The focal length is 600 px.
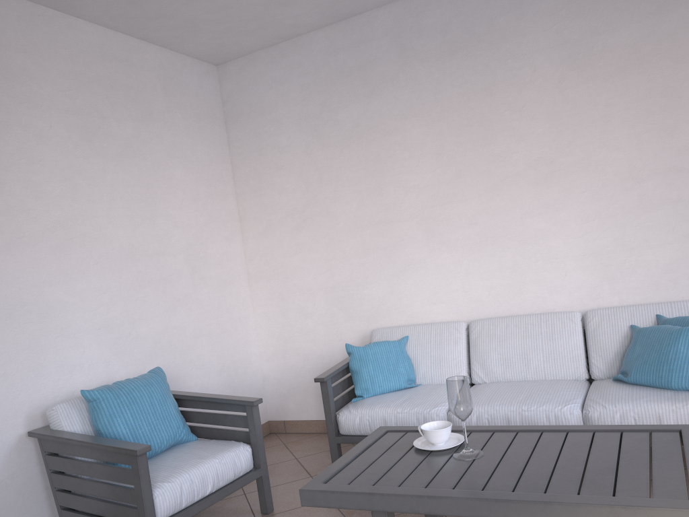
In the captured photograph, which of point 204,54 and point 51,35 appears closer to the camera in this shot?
point 51,35

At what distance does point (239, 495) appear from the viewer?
343cm

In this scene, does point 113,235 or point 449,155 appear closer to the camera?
point 113,235

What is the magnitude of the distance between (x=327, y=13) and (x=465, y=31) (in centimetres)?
93

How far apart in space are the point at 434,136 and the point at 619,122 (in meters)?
1.10

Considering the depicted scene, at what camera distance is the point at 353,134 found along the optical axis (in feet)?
13.7

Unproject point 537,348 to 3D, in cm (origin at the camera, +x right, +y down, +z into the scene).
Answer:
(110, 51, 342)

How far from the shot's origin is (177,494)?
8.64ft

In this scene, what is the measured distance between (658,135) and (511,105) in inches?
33.1

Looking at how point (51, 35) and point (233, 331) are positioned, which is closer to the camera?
point (51, 35)

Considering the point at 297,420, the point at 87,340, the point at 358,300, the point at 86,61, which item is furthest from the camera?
the point at 297,420

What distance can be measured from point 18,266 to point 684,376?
3262 millimetres

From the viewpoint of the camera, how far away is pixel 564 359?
3339mm

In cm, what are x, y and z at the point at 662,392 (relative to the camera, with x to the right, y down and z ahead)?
(148, 63, 278)

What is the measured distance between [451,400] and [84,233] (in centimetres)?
231

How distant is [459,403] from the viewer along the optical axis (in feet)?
7.04

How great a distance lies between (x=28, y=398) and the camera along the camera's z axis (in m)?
2.96

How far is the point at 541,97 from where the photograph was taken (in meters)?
3.59

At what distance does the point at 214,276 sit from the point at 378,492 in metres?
2.67

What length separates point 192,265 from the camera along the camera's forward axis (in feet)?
13.5

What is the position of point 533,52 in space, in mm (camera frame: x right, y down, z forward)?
(1138, -1240, 3599)

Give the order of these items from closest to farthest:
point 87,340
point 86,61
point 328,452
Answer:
1. point 87,340
2. point 86,61
3. point 328,452

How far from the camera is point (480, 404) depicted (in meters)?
3.09
